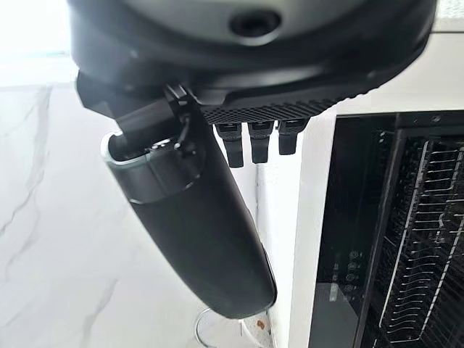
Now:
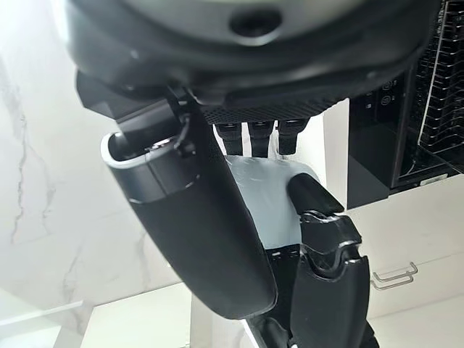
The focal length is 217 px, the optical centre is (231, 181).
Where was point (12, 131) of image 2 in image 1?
[25, 181]
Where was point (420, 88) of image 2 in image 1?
[376, 295]
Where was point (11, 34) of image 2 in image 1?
[66, 113]
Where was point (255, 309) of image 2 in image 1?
on the gripper
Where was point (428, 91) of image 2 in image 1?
[383, 299]
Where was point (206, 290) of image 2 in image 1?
on the gripper
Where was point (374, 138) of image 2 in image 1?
[335, 323]
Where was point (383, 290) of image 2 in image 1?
out of view
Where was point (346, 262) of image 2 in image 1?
out of view
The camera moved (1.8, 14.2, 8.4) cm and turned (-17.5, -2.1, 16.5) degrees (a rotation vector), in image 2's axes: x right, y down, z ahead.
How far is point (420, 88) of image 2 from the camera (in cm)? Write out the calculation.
Match in image 1: (376, 295)
Lens distortion: small
With the camera's turn undone = (376, 295) rotated by (17.5, 2.1, -16.5) degrees = (392, 180)
Disparity in y = 180 - 88 = 92 px
Pixels from centre = 180 - 181 = -1 px
Depth = (focal length * move down - pixels from centre * move ahead) / disparity = (217 * 14.2 - (-1) * 8.4) / 92 = (3081.4 - (-8.4)) / 92 = 3089.8 / 92 = 33.6 cm
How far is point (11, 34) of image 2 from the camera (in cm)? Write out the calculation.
Match in image 1: (66, 113)
Lens distortion: too large to triangulate
Depth ≈ 60.9 cm
